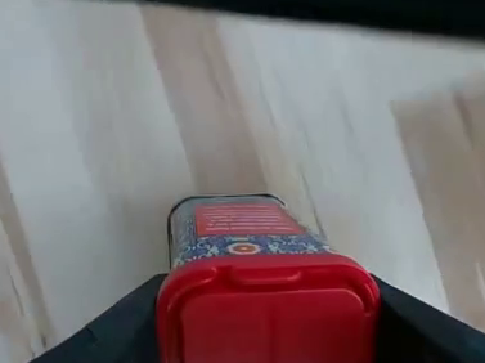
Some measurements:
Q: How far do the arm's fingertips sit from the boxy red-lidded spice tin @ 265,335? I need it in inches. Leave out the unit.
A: 1.1
